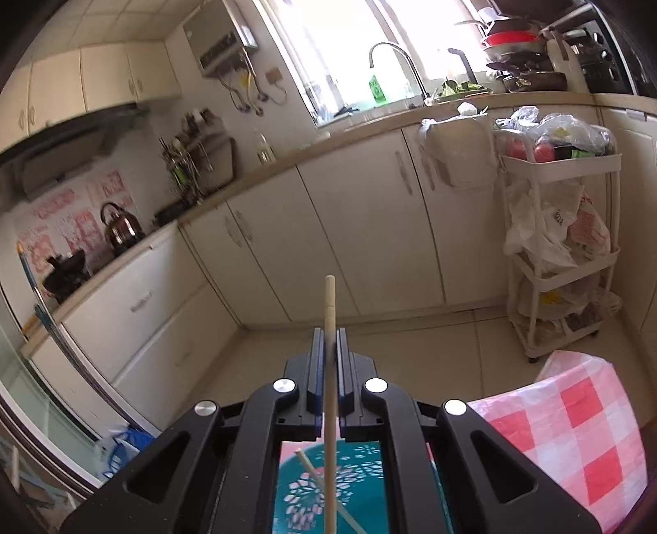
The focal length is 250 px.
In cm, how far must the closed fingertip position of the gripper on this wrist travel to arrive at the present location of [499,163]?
63.7

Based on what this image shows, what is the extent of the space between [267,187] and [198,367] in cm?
93.6

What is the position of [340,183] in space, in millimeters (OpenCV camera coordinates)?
(34, -314, 817)

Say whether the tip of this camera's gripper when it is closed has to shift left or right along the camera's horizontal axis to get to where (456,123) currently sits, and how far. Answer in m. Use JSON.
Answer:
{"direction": "right", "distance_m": 0.298}

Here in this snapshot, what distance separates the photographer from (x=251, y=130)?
125.6 cm

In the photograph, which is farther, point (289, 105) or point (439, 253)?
point (289, 105)

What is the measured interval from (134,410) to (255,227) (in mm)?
998

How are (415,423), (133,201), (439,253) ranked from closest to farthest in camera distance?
1. (415,423)
2. (439,253)
3. (133,201)

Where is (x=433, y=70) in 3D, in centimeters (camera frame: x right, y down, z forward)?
(49.4, -98.6, 83.8)

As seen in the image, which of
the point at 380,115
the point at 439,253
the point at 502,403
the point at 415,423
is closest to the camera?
the point at 415,423

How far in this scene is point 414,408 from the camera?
0.222ft

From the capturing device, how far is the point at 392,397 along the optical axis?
0.073 metres

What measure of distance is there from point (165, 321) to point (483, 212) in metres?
1.365

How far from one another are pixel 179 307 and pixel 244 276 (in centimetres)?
37.8

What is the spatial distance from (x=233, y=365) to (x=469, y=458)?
128.4cm

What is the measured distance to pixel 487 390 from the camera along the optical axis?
60.3cm

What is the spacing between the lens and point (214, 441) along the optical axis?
0.058m

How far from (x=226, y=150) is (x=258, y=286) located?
2.825ft

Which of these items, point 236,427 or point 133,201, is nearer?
point 236,427

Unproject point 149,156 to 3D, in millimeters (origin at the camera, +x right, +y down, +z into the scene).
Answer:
(-1336, -886, 1359)

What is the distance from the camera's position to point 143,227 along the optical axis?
133.1 centimetres

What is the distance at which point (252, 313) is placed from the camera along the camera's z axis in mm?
1372

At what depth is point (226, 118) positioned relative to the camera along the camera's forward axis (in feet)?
4.045

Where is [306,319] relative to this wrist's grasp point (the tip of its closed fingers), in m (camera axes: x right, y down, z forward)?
(-0.119, 0.181, 1.114)

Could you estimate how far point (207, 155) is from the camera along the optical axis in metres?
1.327

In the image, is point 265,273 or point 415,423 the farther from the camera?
point 265,273

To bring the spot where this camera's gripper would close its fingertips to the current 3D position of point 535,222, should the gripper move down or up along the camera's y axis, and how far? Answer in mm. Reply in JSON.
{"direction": "up", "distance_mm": 160}
